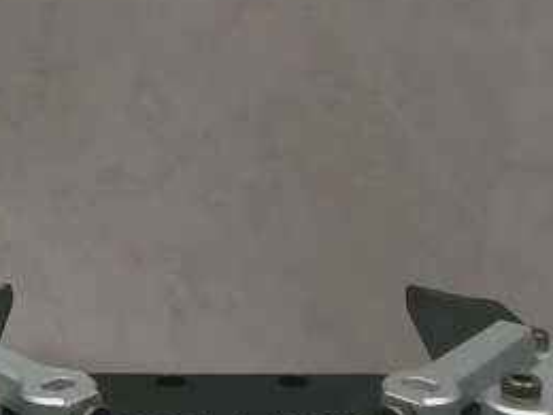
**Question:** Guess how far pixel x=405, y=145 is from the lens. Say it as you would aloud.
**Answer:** Forty-five centimetres.

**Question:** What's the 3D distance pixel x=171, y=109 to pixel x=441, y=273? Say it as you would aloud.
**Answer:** Seventeen centimetres.

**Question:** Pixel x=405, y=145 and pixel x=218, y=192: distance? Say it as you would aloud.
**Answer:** Ten centimetres.

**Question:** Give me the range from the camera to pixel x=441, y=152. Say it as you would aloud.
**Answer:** Forty-six centimetres.

